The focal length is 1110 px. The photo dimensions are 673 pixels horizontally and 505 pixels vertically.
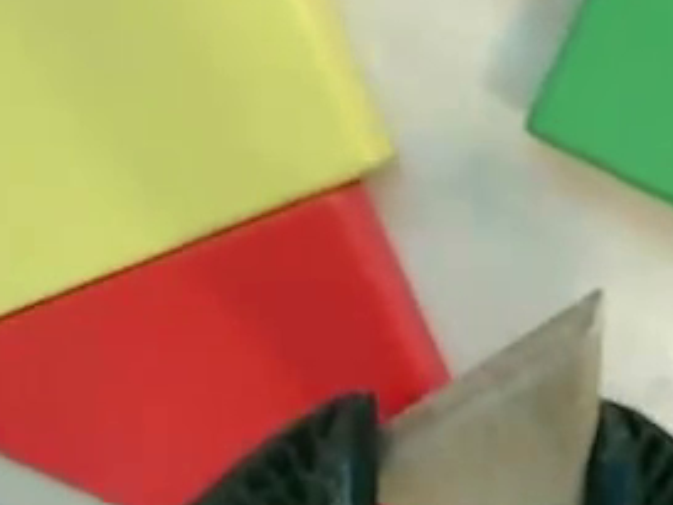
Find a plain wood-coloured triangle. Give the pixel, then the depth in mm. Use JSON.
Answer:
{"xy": [511, 434], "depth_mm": 112}

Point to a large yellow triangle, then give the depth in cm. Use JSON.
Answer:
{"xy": [104, 33], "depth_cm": 12.4}

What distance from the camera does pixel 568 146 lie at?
11.1cm

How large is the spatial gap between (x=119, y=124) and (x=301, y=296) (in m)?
0.027

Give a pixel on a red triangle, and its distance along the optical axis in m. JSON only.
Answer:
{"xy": [178, 378], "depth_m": 0.135}

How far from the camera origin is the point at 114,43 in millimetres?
124

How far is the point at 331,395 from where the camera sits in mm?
130

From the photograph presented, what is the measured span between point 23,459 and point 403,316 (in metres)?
0.052

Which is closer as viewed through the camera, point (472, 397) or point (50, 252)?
point (472, 397)

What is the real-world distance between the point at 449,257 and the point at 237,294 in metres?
0.024

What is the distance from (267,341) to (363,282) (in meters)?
0.014

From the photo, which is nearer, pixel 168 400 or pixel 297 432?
pixel 297 432

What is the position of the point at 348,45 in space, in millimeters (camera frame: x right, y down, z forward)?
(1, -23, 124)

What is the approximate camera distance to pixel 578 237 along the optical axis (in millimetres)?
123

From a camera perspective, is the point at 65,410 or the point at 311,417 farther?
the point at 65,410

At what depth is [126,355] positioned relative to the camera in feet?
0.446

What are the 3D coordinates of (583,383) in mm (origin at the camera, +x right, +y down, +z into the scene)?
(24, 13, 108)

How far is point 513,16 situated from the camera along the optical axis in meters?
0.117

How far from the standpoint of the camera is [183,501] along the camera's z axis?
14.0cm

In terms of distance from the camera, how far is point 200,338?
132mm
